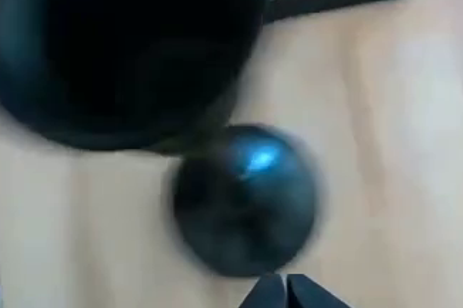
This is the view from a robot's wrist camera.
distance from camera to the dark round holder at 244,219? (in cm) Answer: 19.0 cm
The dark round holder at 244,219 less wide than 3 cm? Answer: no
